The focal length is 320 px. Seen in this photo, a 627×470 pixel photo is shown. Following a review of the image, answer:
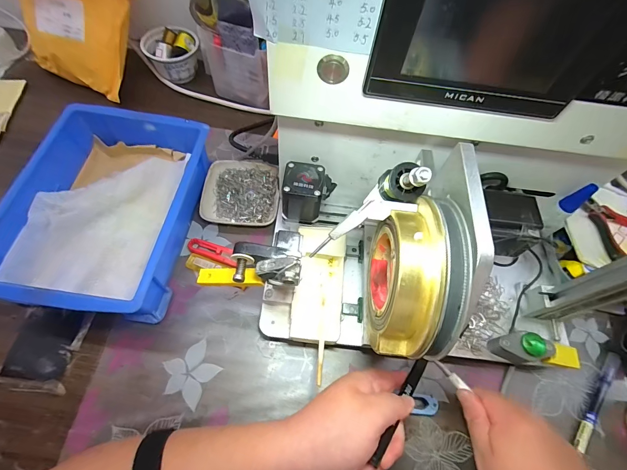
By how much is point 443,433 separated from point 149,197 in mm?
438

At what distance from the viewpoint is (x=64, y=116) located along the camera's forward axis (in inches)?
15.18

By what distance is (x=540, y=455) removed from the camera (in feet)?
0.853

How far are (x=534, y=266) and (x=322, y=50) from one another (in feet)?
1.197

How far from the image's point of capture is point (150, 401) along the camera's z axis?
0.330 metres

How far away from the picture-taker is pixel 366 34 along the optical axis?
0.192m

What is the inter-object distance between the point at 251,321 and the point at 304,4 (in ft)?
0.999

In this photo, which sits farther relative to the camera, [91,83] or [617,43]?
[91,83]

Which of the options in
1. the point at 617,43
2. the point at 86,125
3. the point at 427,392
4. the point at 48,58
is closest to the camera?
the point at 617,43

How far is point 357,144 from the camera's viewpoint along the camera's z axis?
32.6 centimetres

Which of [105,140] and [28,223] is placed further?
[105,140]

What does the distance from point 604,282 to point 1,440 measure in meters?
0.572

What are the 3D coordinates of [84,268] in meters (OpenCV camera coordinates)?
(-0.259, 0.038, 0.364)

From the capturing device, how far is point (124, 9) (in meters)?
0.454

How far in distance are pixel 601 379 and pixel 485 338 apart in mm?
141

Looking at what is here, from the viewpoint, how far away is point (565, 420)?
1.133 ft

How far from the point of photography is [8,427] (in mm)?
310

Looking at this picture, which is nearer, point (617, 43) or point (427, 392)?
point (617, 43)

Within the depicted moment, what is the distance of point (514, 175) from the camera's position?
1.137 ft

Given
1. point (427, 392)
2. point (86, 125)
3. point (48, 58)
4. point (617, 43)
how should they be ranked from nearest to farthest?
point (617, 43) < point (427, 392) < point (86, 125) < point (48, 58)

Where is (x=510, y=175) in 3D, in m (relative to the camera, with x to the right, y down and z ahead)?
(0.212, -0.064, 0.347)

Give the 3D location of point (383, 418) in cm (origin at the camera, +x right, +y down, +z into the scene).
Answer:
(5.5, 14.4, 25.2)

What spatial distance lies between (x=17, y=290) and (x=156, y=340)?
5.31 inches
